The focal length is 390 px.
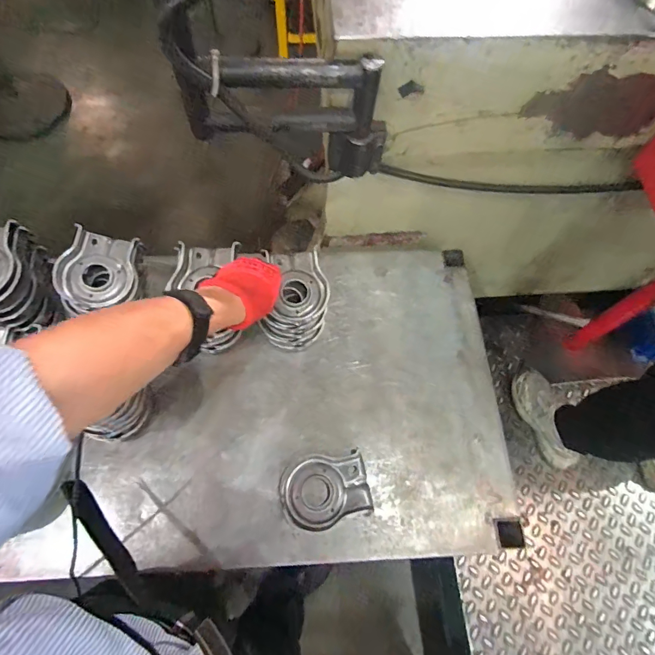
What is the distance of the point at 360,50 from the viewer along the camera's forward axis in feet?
1.346

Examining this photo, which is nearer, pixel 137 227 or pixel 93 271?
pixel 93 271

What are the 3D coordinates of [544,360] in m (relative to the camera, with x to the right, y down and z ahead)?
(0.634, 0.096, 1.149)

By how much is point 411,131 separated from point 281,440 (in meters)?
0.480

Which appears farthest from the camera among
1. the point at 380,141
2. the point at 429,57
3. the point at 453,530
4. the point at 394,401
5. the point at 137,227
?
the point at 137,227

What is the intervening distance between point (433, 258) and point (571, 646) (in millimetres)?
912

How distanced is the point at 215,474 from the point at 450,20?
2.141ft

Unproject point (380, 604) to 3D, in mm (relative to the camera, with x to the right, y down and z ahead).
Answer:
(159, 830, 1179)

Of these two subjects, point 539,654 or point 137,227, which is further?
point 137,227

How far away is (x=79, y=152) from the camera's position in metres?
1.922

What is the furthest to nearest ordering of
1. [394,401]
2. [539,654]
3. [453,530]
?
[539,654] > [394,401] > [453,530]

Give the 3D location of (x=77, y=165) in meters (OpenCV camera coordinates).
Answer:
(-1.255, -0.811, 1.973)

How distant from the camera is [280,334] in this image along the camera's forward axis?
615mm

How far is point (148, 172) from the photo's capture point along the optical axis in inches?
80.24

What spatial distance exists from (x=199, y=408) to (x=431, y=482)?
37.5 centimetres

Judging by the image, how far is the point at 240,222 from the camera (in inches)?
71.28

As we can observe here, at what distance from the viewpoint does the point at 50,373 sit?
10.08 inches

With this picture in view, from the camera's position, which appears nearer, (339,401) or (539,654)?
(339,401)

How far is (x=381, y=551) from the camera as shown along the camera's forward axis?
0.550m

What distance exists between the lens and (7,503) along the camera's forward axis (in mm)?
214

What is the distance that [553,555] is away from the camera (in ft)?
3.099

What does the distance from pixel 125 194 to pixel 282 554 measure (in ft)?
6.872

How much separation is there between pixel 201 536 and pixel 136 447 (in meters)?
0.161
